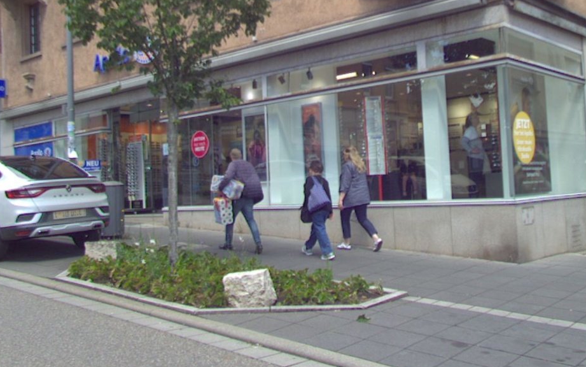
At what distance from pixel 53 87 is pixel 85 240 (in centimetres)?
834

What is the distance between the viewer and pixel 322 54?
11063 mm

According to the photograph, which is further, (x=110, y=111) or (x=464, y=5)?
(x=110, y=111)

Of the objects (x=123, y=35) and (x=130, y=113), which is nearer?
(x=123, y=35)

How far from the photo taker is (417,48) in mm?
10366

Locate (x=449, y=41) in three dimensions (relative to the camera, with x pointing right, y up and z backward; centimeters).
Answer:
(249, 219, -989)

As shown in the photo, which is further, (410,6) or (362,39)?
(362,39)

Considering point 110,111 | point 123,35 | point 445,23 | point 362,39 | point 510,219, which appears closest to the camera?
point 123,35

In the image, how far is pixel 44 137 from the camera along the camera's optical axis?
17924 mm

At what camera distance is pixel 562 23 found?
10153mm

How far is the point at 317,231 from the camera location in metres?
9.61

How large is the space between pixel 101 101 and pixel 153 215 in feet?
10.0

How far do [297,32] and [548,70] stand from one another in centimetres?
430

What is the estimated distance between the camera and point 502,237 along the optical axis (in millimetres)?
8952

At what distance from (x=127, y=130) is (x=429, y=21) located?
11.6 meters

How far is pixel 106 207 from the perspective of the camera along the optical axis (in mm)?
10403

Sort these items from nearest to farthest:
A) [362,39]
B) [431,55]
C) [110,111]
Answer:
1. [362,39]
2. [431,55]
3. [110,111]

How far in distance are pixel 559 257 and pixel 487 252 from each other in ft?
4.22

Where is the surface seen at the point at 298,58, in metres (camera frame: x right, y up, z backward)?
(0.10, 2.21, -11.48)

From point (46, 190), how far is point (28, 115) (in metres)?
9.76

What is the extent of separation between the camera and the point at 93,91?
1582 cm

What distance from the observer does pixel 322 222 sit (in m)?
9.32

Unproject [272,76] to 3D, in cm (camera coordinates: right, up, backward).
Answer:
(-39, 198, -1198)
